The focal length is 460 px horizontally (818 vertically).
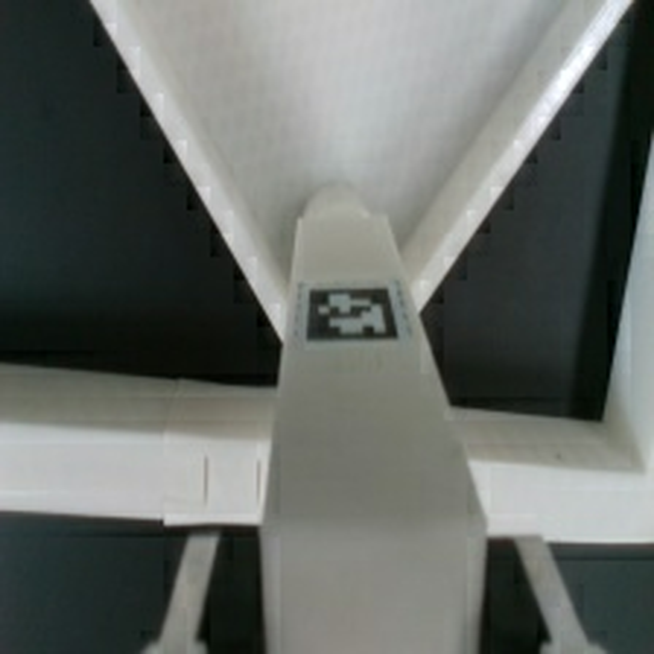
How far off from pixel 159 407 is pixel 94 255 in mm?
44

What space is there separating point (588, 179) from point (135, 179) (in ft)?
0.633

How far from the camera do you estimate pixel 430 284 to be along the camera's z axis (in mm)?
174

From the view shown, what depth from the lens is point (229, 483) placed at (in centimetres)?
17.8

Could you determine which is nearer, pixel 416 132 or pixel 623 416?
pixel 416 132

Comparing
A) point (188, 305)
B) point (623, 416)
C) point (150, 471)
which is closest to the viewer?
point (150, 471)

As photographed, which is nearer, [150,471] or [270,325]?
[150,471]

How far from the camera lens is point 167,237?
18.9cm

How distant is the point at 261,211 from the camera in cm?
18.9

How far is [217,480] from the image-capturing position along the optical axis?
0.581 ft

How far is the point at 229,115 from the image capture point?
18.1 cm

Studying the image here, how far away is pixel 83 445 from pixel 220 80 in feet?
0.301

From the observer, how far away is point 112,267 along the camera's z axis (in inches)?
7.42

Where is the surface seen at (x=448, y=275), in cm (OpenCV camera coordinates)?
(5.2, -1.2, 20.7)

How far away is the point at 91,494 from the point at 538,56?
0.200 m

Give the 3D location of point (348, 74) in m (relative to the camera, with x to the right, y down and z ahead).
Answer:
(0.007, -0.055, 0.184)

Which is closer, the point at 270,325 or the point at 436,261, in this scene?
the point at 436,261

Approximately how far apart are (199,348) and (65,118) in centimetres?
7.1

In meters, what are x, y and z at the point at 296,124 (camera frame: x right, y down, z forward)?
(-0.014, -0.045, 0.185)

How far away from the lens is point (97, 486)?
0.565 feet

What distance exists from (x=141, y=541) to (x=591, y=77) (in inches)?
9.03

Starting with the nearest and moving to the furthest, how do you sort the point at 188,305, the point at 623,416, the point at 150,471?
the point at 150,471
the point at 188,305
the point at 623,416

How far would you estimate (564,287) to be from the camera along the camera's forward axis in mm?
214
